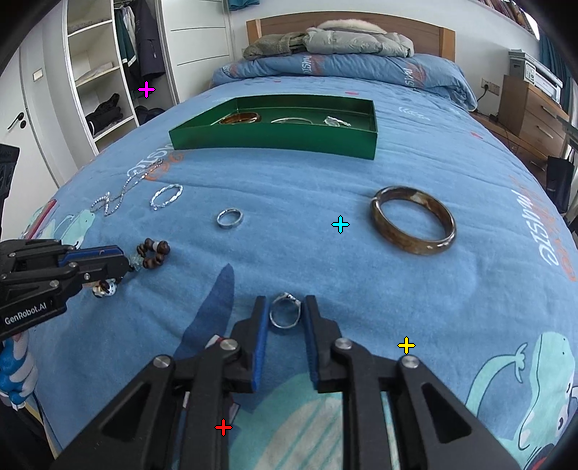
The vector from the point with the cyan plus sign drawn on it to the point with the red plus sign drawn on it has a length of 5.7 in.
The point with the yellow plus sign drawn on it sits 3.8 in from the camera.
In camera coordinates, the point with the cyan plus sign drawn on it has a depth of 6.3 in.
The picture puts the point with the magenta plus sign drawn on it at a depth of 40.9 in.
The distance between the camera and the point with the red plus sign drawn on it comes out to 1.7 in.
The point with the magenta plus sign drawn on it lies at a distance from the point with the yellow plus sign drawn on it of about 70.7 in.
